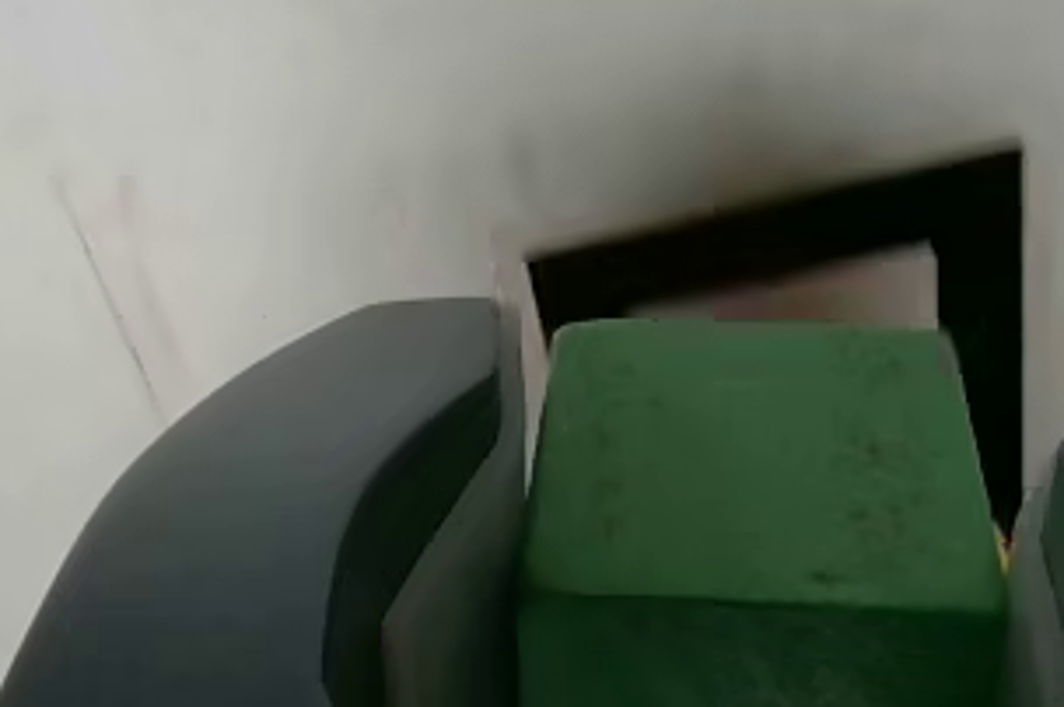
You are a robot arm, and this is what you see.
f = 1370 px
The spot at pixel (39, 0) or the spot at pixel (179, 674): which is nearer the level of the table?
the spot at pixel (39, 0)
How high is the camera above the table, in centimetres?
approximately 24.0 centimeters
